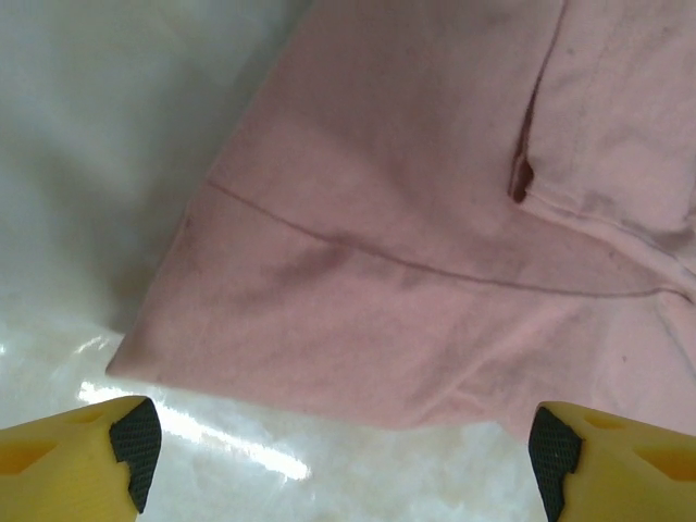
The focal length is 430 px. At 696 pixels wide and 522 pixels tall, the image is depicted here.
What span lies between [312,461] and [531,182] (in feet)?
0.436

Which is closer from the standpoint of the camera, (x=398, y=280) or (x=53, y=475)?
(x=53, y=475)

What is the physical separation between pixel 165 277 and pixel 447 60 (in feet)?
0.360

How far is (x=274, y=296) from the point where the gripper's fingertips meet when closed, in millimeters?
51

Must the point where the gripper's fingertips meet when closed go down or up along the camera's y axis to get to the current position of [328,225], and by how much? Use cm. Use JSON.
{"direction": "up", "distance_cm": 4.7}

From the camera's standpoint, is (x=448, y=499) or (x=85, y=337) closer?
(x=85, y=337)

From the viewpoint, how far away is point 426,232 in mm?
148

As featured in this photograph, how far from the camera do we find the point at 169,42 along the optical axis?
108 mm

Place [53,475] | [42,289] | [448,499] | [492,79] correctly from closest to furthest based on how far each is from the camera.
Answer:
[53,475] → [42,289] → [492,79] → [448,499]

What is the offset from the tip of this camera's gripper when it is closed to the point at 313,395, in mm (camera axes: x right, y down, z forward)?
(-10, 11, 55)

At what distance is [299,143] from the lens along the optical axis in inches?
4.96

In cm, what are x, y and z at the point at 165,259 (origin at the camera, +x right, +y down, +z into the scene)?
(-5.0, -0.1, 12.1)

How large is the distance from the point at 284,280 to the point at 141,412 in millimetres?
57

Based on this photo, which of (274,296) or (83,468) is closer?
(83,468)

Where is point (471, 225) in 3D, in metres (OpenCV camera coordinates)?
(0.047, -0.014, 0.153)

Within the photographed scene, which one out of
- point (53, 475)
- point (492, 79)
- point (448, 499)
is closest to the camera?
point (53, 475)

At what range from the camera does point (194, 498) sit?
148 millimetres

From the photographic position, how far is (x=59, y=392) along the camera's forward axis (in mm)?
120

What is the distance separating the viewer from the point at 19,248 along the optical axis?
0.107 meters

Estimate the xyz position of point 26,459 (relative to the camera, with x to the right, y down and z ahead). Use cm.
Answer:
(-5.5, 3.4, 7.4)

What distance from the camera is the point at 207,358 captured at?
0.129 metres

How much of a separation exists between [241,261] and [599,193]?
0.138 meters

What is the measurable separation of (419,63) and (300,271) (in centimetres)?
7.5

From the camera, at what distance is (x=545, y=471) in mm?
88

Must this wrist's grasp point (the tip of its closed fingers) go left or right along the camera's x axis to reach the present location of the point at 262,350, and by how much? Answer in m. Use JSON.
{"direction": "left", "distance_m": 0.026}

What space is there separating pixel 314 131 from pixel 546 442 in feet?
0.327

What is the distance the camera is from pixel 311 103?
0.416 ft
